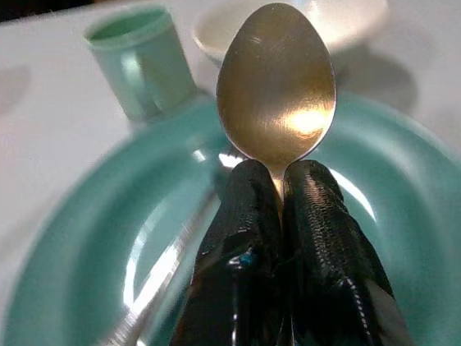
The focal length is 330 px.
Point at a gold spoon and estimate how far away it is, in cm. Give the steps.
Position in the image: (277, 87)
Opposite edges: (235, 146), (318, 33)
Size in pixels = sqrt((318 - 235)^2 + (146 - 33)^2) = 140 px
Physical size: about 5.0 cm
Depth = focal length * physical size / size in pixels = 330 * 5.0 / 140 = 11.8 cm
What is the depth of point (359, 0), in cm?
27.1
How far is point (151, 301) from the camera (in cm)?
16.1
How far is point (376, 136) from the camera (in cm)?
18.8
